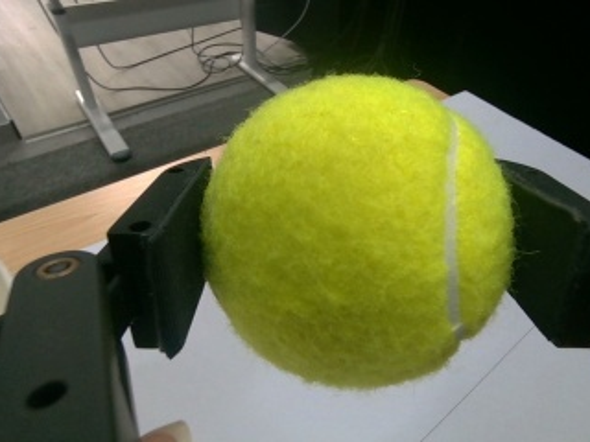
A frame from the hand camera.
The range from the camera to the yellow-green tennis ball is 72 mm.
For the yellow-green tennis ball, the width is 68 mm.
